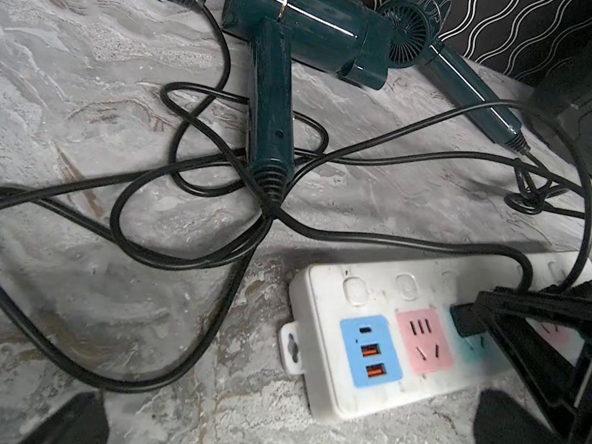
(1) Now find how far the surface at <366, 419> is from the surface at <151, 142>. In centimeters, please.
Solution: around 21.1 cm
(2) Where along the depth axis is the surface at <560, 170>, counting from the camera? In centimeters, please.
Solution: around 49.2 cm
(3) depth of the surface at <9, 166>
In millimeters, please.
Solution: around 213 mm
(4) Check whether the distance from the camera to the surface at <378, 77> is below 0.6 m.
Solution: yes
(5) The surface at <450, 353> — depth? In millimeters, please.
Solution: around 251 mm
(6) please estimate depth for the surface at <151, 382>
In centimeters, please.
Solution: around 19.5 cm
